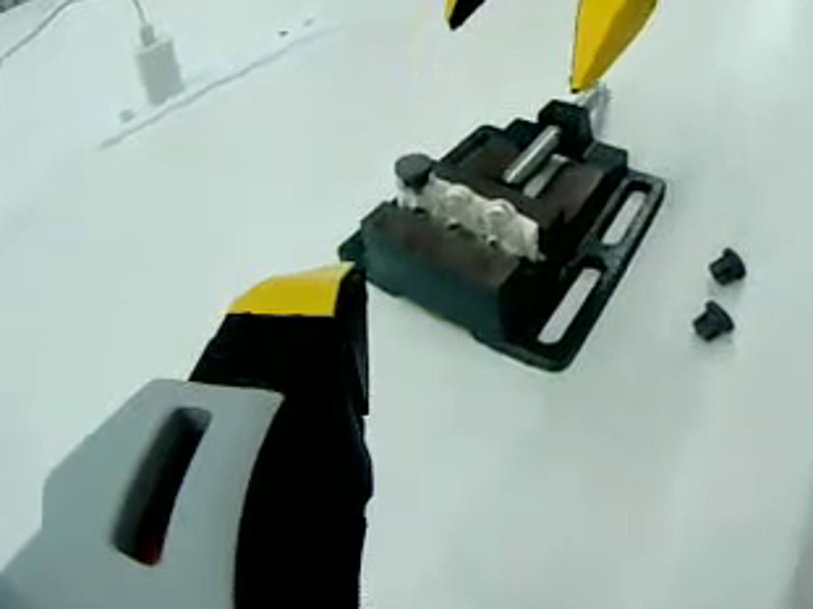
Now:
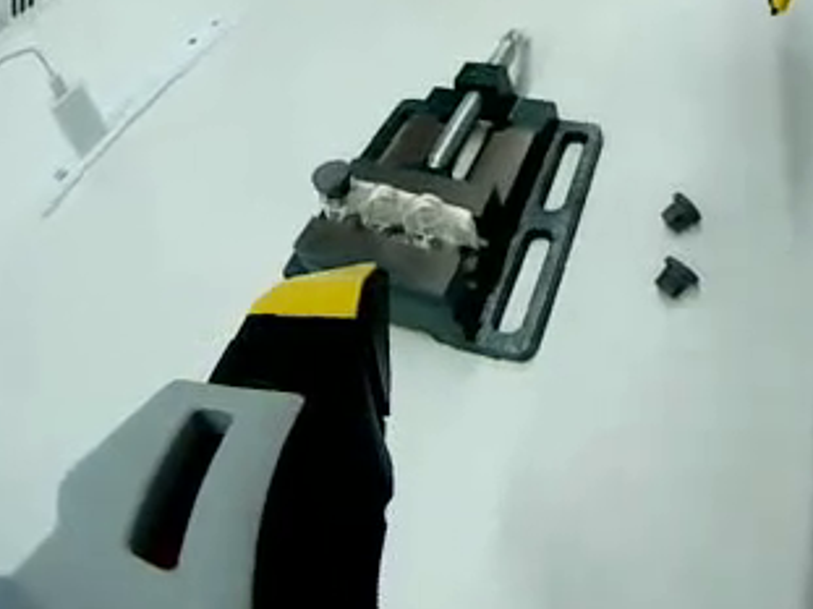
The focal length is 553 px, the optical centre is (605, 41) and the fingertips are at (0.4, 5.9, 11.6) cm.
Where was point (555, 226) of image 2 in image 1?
[609, 258]
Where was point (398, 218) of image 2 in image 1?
[467, 217]
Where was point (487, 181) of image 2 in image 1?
[556, 203]
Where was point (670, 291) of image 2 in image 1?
[706, 334]
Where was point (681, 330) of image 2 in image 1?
[712, 369]
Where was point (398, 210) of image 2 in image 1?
[470, 210]
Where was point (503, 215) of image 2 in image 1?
[564, 236]
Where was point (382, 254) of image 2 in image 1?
[440, 247]
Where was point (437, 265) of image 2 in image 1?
[495, 266]
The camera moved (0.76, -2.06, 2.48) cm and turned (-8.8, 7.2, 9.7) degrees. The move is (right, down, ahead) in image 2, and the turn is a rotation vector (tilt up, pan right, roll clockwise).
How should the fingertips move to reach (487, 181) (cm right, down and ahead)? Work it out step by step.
Same point in image 1: (556, 203)
Lens distortion: small
With the camera's turn undone = (556, 203) rotated by (8.8, -7.2, -9.7) degrees = (509, 128)
Disparity in y = 128 - 181 = -53 px
Pixels from centre = 128 - 41 = 87 px
Depth = (focal length * move down - pixels from centre * move ahead) / disparity = (553 * (-2.06) - 87 * 2.48) / (-53) = (-1139.18 - 215.76) / (-53) = -1354.94 / (-53) = 25.6 cm
Right of the camera ~ -5.7 cm
Down from the camera ~ 6.8 cm
Offset = (right, down, depth) - fingertips = (-5.7, 6.8, 25.6) - (0.4, 5.9, 11.6) = (-6.1, 0.9, 14.0) cm
Between the fingers? no
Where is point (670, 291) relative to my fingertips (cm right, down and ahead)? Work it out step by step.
Same point in image 1: (706, 334)
Lens distortion: too large to triangulate
Estimated depth ~ 23.2 cm
Right of the camera ~ 3.0 cm
Down from the camera ~ 11.4 cm
Offset = (right, down, depth) - fingertips = (3.0, 11.4, 23.2) - (0.4, 5.9, 11.6) = (2.6, 5.5, 11.6) cm
Between the fingers? no
